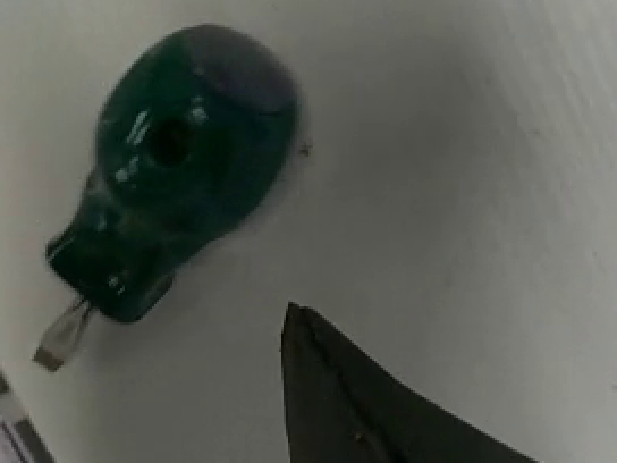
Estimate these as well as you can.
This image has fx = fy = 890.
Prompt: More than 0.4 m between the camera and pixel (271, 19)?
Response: no

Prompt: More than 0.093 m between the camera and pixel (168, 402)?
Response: yes

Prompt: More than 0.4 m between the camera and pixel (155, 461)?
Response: no

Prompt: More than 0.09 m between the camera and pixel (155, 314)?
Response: yes

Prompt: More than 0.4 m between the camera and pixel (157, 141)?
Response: no

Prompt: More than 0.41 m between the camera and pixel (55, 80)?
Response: no

